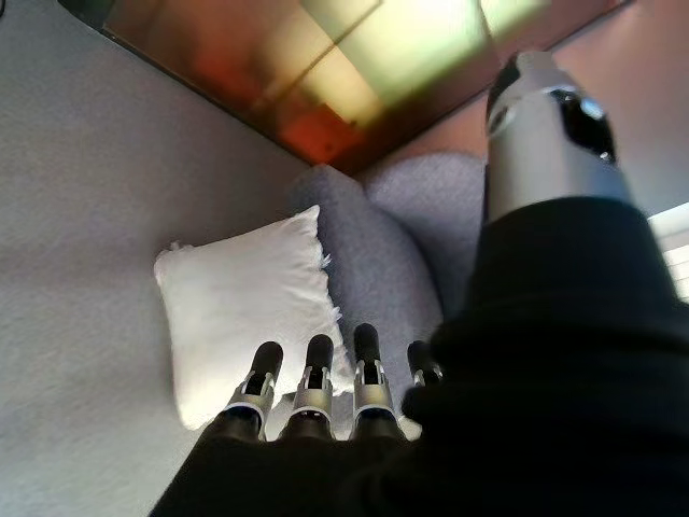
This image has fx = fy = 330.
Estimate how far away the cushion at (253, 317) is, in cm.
68.0
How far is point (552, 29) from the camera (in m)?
1.226
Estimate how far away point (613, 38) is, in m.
1.159
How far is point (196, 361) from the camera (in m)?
0.649
